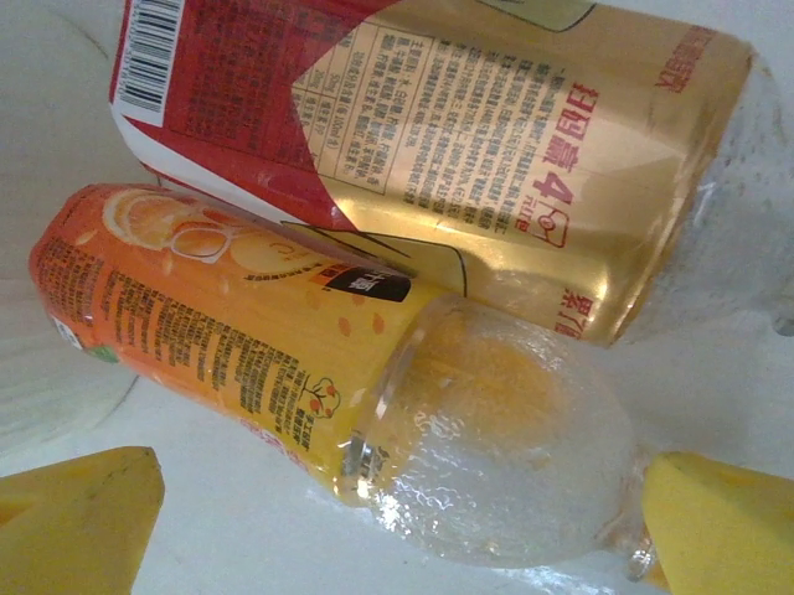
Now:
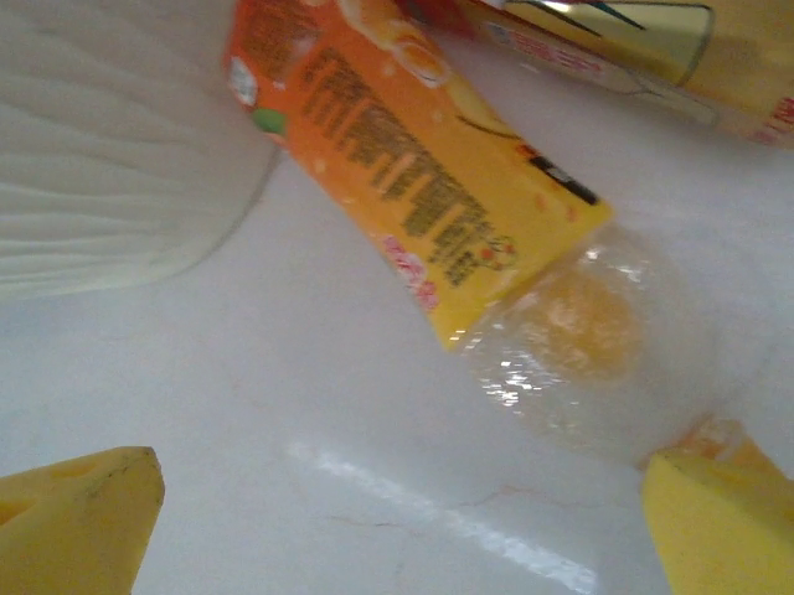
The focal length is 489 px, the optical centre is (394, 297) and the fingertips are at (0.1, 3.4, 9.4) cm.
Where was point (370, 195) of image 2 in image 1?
[205, 388]
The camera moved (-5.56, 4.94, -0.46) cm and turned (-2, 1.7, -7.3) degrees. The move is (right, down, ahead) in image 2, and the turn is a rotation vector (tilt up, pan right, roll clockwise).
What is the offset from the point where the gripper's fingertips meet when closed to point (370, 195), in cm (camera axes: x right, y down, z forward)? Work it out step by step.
In image 1: (205, 388)
Lens distortion: small
With the camera's turn undone = (205, 388) rotated by (2, -1.7, 7.3) degrees = (180, 346)
Shift in x = 180 − 370 = -190 px
Pixels from centre = 180 − 394 = -214 px
Depth = (focal length × move right − pixels from centre × move ahead) / shift = (489 × (-5.56) − (-214) × (-0.46)) / (-190) = (-2718.84 − 98.44) / (-190) = -2817.28 / (-190) = 14.8 cm
Right of the camera = (x − centre x) × depth / focal length = (370 − 394) × 14.8 / 489 = -0.7 cm
Down from the camera = (y − centre y) × depth / focal length = (195 − 297) × 14.8 / 489 = -3.1 cm
Offset = (right, down, depth) − fingertips = (-0.7, -3.1, 14.8) − (0.1, 3.4, 9.4) = (-0.8, -6.5, 5.4) cm
Between the fingers? no
